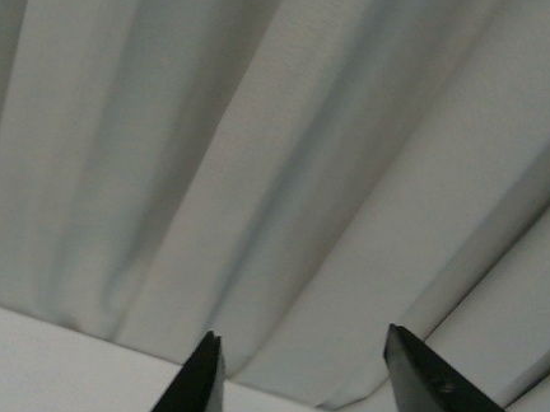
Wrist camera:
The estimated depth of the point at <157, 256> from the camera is 40.7 cm.
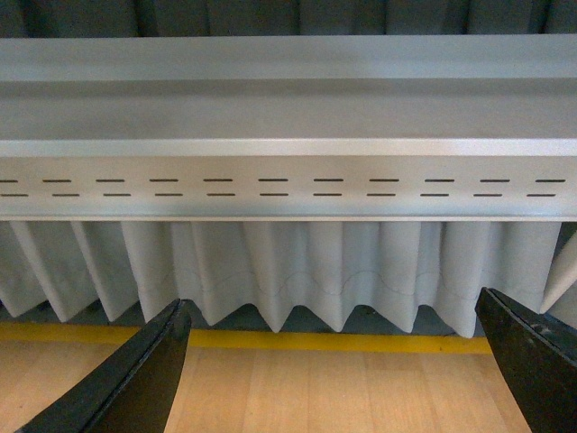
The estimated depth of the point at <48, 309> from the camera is 83.7 cm.
